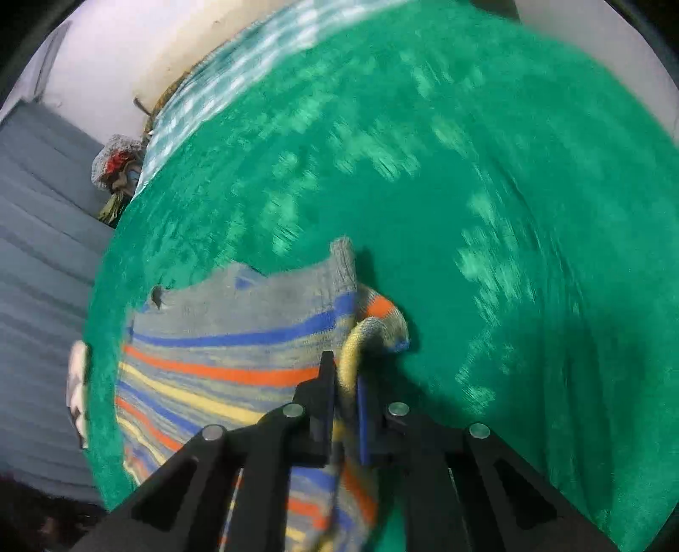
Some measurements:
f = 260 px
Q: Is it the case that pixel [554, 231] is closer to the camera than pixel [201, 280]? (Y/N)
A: Y
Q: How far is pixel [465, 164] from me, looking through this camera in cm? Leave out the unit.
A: 14.3
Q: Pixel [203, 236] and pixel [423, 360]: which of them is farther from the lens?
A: pixel [203, 236]
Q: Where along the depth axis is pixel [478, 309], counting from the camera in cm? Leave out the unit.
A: 11.6
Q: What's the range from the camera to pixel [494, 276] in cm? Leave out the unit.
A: 11.6
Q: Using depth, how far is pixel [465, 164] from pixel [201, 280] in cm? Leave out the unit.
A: 27.3
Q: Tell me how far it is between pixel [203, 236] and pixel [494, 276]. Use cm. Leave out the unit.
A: 31.8
